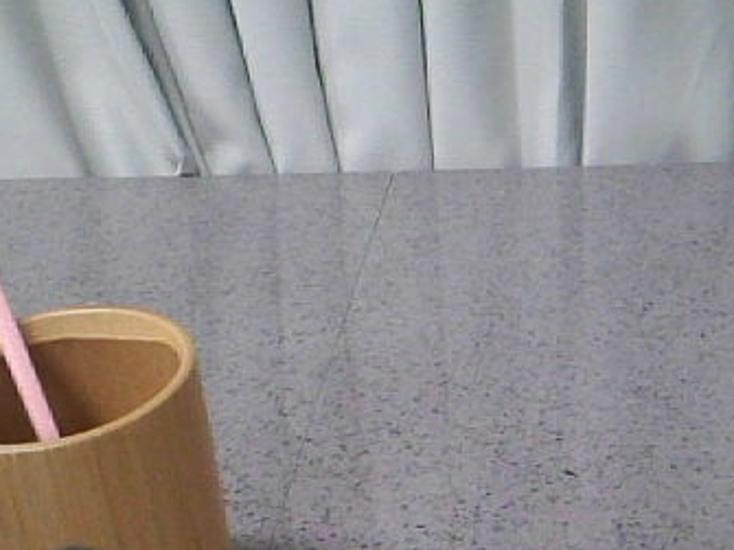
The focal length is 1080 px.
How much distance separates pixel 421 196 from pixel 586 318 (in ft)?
0.671

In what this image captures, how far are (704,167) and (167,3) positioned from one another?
39.1 centimetres

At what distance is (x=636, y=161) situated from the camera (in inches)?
30.57

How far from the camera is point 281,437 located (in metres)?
0.511

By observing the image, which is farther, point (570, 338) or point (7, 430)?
point (570, 338)

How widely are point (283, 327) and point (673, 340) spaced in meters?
0.213

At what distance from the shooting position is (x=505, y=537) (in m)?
0.432

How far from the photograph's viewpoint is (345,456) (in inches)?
19.36

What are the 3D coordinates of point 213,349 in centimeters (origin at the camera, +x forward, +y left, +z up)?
(59.1, 8.3, -4.1)

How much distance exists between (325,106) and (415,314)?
246mm

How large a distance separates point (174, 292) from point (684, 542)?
35.2 centimetres

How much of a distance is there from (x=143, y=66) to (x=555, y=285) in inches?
13.67

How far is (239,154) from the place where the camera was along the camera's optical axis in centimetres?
81.5

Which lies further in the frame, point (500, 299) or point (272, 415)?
point (500, 299)

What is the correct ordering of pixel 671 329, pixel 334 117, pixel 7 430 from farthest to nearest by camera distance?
pixel 334 117
pixel 671 329
pixel 7 430

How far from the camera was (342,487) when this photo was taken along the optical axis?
0.472 meters

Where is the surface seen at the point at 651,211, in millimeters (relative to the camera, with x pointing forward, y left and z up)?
(699, -186, 42)

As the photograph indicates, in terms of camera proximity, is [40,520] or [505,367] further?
[505,367]

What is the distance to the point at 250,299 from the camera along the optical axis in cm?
64.0

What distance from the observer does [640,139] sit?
769mm

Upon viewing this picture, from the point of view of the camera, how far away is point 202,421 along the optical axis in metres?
0.332

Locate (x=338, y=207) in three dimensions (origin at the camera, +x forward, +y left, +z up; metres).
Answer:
(0.750, 0.019, 0.047)

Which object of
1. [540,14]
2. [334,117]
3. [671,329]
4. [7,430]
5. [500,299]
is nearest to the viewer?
[7,430]
